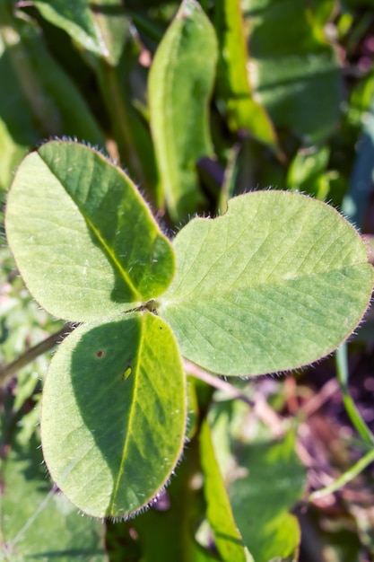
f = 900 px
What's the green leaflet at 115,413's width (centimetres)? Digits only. 1.5
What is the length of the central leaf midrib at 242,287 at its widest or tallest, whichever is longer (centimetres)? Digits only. 2.3
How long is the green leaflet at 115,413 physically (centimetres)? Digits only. 2.2
